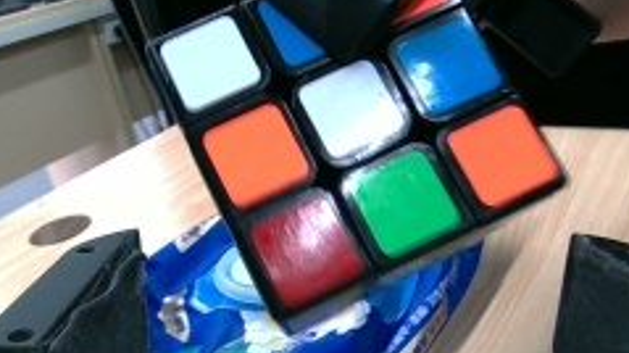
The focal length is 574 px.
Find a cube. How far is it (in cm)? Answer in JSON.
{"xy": [357, 140], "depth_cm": 10.0}
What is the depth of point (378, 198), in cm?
9.8
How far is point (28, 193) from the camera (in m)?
1.89
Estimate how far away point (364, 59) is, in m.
0.10
